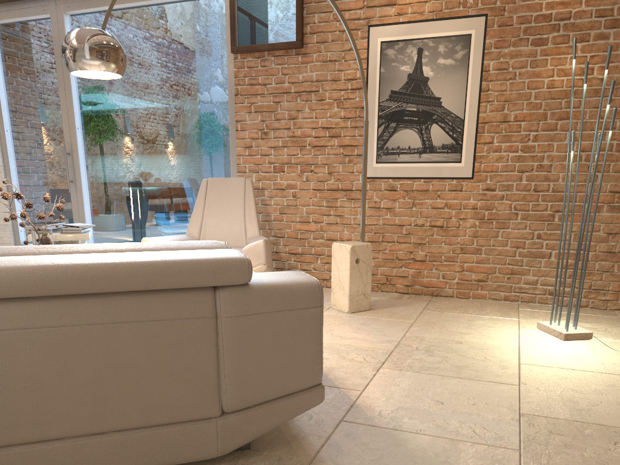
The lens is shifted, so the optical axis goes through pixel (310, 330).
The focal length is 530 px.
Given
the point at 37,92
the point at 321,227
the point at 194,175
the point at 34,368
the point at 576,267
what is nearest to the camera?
the point at 34,368

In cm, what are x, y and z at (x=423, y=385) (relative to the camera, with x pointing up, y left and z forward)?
(-27, -56, 260)

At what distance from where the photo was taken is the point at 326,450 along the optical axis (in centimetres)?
196

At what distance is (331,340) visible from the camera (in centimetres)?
332

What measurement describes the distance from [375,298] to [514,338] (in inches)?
54.6

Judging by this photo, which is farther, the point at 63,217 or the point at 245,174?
the point at 245,174

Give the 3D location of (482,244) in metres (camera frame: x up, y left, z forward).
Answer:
(0.72, -1.42, 4.37)

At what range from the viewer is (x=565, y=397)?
2.46 m

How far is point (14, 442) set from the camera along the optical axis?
157 cm

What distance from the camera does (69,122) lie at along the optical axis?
5.54 m

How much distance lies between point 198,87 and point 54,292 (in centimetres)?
415

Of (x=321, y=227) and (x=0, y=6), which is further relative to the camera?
(x=0, y=6)

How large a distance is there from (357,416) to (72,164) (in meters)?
4.89

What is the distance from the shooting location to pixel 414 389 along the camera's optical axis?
2548 mm

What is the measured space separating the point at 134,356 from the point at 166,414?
0.22 meters

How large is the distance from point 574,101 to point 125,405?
388 cm

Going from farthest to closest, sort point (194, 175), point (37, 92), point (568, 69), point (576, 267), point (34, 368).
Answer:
point (37, 92) > point (194, 175) > point (568, 69) > point (576, 267) > point (34, 368)

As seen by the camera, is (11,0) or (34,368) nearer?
(34,368)

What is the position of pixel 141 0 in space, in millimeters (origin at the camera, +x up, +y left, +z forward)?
(3079, 1565, 4916)

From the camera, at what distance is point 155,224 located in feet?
18.2

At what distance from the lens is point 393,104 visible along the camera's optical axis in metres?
4.32

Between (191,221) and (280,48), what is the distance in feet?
5.44

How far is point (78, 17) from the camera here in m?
5.27
